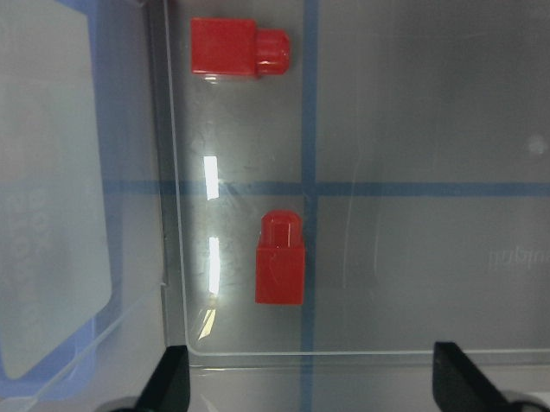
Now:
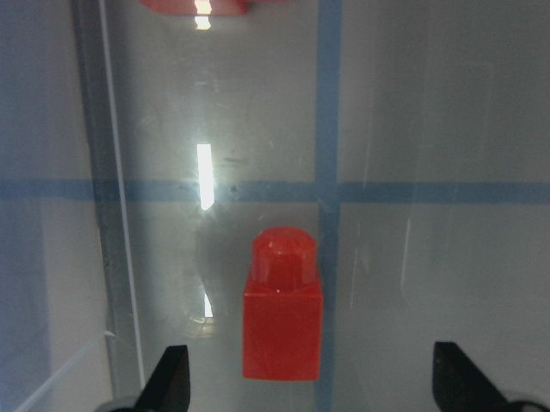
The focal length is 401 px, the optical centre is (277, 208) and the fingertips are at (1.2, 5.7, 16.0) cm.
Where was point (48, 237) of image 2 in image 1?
[129, 217]
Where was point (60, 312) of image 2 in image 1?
[132, 269]
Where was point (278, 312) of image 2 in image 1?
[277, 260]
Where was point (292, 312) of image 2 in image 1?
[286, 260]
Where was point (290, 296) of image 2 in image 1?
[285, 250]
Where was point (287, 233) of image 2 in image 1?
[284, 213]
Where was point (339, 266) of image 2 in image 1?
[317, 237]
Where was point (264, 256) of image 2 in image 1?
[269, 226]
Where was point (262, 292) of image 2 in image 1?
[268, 247]
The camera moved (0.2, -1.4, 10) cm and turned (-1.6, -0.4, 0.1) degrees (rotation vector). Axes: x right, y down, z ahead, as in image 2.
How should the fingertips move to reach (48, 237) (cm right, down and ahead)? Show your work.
In image 1: (129, 217)
Lens distortion: small
With the camera's turn undone = (129, 217) rotated by (1.6, 0.4, -0.1) degrees = (132, 206)
Disparity in x = 132 - 48 = 84 px
Pixels from centre = 132 - 277 = -145 px
Depth = (focal length * move right - pixels from centre * move ahead) / disparity = (401 * 0.2 - (-145) * 10) / 84 = (80.2 - (-1450)) / 84 = 1530.2 / 84 = 18.2 cm
Right of the camera = (x - centre x) * depth / focal length = (48 - 277) * 18.2 / 401 = -10.4 cm
Down from the camera = (y - centre y) * depth / focal length = (237 - 208) * 18.2 / 401 = 1.3 cm
From the fingertips = (right, down, depth) - fingertips = (-10.4, 1.3, 18.2) - (1.2, 5.7, 16.0) = (-11.6, -4.4, 2.2) cm
Between the fingers? no
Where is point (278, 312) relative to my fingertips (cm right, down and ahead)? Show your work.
In image 1: (277, 260)
Lens distortion: small
With the camera's turn undone = (277, 260) rotated by (1.6, 0.4, -0.1) degrees = (280, 249)
Disparity in y = 249 - 312 = -63 px
Pixels from centre = 249 - 208 = 41 px
Depth = (focal length * move down - pixels from centre * move ahead) / disparity = (401 * (-1.4) - 41 * 10) / (-63) = (-561.4 - 410) / (-63) = -971.4 / (-63) = 15.4 cm
Right of the camera = (x - centre x) * depth / focal length = (278 - 277) * 15.4 / 401 = 0.0 cm
Down from the camera = (y - centre y) * depth / focal length = (312 - 208) * 15.4 / 401 = 4.0 cm
From the fingertips = (right, down, depth) - fingertips = (0.0, 4.0, 15.4) - (1.2, 5.7, 16.0) = (-1.2, -1.7, -0.6) cm
Between the fingers? no
